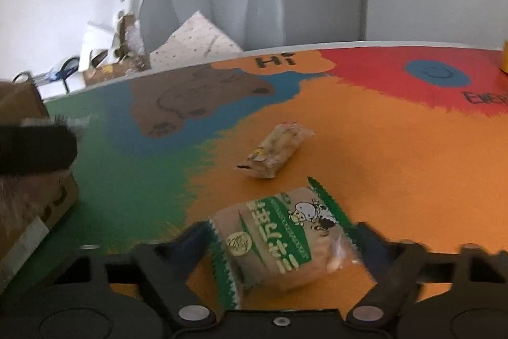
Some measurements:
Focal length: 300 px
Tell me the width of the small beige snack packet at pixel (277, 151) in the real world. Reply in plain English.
The true width of the small beige snack packet at pixel (277, 151) is 2.3 centimetres.
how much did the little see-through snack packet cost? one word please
unknown
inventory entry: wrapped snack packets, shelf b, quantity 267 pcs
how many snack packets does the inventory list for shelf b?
it lists 267 pcs on shelf b.
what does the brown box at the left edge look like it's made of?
cardboard, by the look of it
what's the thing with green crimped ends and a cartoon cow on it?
a wrapped snack packet
